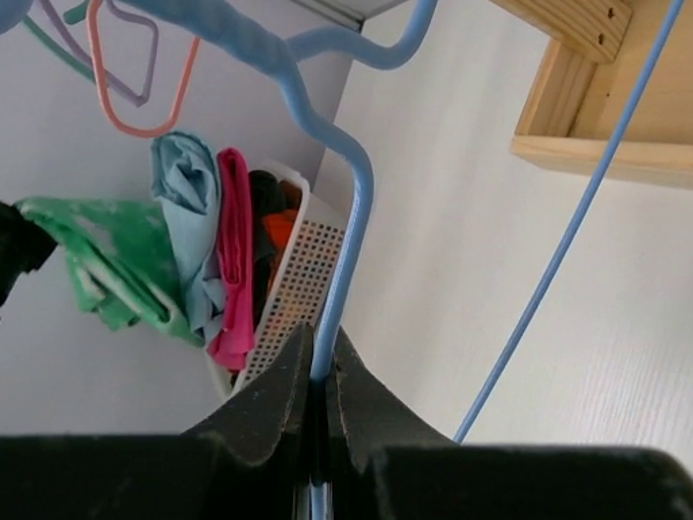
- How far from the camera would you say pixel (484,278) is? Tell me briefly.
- The depth at pixel (484,278) is 52.6 centimeters.
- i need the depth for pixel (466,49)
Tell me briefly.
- The distance from the camera to pixel (466,49) is 65.1 centimeters.
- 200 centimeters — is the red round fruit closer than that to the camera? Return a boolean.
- I don't see a red round fruit.
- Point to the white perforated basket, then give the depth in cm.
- (305,270), 74.5 centimeters
